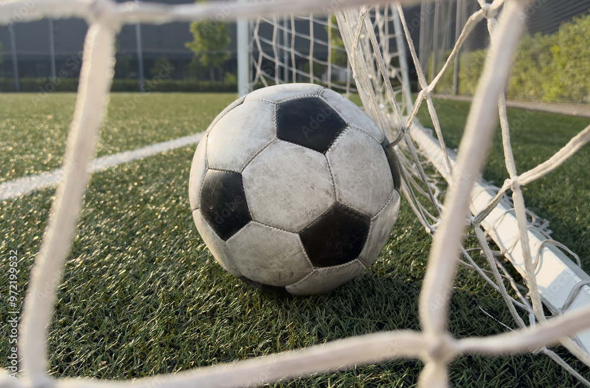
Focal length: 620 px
### Planning a pinch grasp: is the black pentagon panel on ball @ (308, 123) narrower than the 7 in finger gap? Write 1 for yes and 0 for no.
1

### Would a 5 in slot accommodate the soccer ball @ (295, 190) widthwise? Write 1 for yes and 0 for no.
0

### dist the soccer ball @ (295, 190) to the black pentagon panel on ball @ (308, 123)? Tell me briefly.
About 2.9 in.

